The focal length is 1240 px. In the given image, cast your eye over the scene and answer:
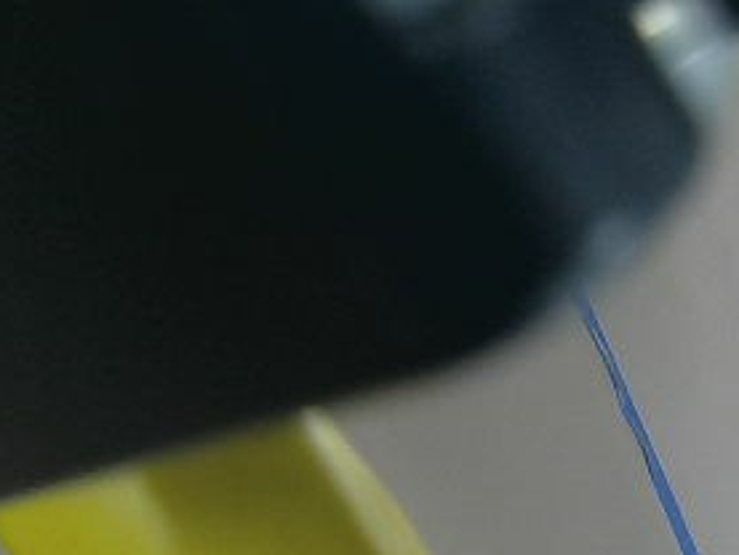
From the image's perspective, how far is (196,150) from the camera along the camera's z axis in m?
0.04

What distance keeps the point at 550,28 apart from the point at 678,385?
58.9cm

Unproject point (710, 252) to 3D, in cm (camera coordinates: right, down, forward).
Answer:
(17.5, -1.2, 65.6)

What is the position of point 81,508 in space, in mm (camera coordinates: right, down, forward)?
(-27, 22, 115)

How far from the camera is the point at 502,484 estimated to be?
0.52m

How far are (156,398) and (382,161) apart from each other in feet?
0.06

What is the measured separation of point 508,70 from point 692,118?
0.037 feet

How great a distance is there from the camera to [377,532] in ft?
0.40

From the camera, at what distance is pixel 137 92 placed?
0.148ft

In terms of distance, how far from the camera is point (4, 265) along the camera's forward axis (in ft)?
0.18

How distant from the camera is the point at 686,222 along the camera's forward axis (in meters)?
0.65

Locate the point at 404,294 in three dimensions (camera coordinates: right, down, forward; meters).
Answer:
(0.001, 0.001, 0.044)

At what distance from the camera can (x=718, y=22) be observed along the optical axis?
2.96 inches

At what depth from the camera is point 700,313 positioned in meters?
0.64

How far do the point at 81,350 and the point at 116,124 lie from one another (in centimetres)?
1.4

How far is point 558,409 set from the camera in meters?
0.55

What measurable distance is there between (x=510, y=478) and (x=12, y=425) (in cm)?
47.1
